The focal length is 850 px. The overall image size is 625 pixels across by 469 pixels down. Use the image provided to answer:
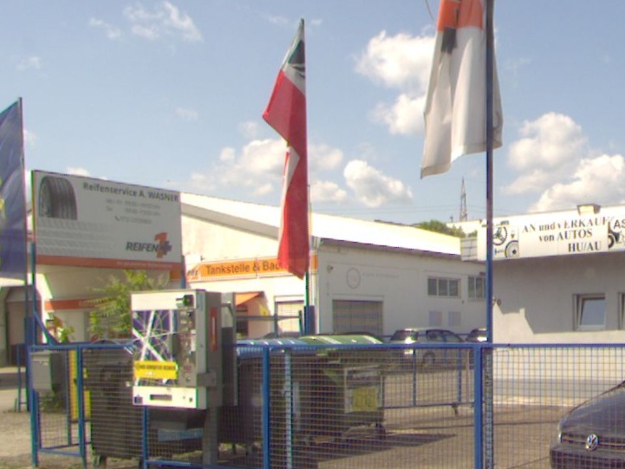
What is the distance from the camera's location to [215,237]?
115 ft

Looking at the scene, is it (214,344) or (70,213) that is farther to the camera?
(70,213)

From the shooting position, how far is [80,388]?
380 inches

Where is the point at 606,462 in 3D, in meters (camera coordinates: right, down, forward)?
(1.91, 1.43, 5.28)

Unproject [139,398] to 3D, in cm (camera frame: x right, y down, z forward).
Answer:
(-157, 148, 844)

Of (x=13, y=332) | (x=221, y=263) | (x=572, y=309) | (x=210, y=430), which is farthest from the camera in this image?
(x=13, y=332)

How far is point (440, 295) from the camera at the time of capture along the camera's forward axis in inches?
1423

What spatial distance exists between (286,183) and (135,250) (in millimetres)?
3032

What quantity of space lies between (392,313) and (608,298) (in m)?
18.6

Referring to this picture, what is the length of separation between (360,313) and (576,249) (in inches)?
701

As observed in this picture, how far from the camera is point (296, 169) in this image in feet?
44.8

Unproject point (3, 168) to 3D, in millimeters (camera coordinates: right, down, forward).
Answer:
(-5998, -1162, 19438)

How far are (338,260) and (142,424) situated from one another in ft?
73.9

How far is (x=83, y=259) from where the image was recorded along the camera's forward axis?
1090cm

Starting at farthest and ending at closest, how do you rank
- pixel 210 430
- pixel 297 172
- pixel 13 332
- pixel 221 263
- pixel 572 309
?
pixel 13 332 > pixel 221 263 > pixel 572 309 > pixel 297 172 > pixel 210 430

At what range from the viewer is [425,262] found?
35.2 meters

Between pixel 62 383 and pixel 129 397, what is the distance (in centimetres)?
116

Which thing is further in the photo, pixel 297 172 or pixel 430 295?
pixel 430 295

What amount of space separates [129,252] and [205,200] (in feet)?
98.3

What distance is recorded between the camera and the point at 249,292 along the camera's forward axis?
33.2 m

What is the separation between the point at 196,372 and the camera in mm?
7930

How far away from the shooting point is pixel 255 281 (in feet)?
109

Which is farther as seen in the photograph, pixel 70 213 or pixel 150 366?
pixel 70 213
